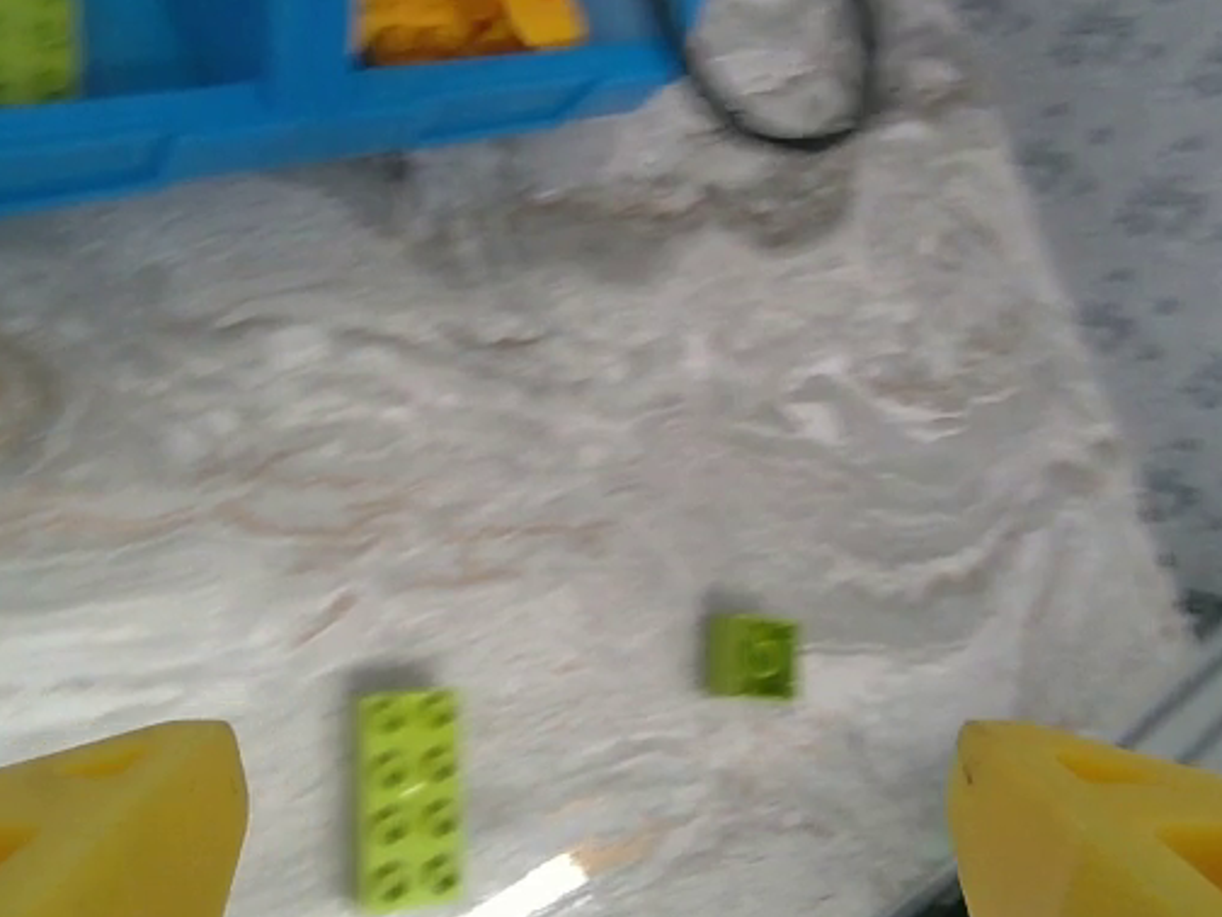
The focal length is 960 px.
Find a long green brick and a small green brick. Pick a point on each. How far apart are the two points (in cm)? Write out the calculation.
Long green brick: pixel (406, 792), depth ≈ 29.2 cm
Small green brick: pixel (752, 656), depth ≈ 36.8 cm
Difference in the image plane ≈ 12.2 cm
Depth difference = 36.8 - 29.2 = 7.6 cm
Total distance = √(difference in the image plane² + depth difference²) = √(12.2² + 7.6²) = 14.4 cm
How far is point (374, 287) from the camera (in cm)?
34.5
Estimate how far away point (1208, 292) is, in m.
0.571
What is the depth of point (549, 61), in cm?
33.7
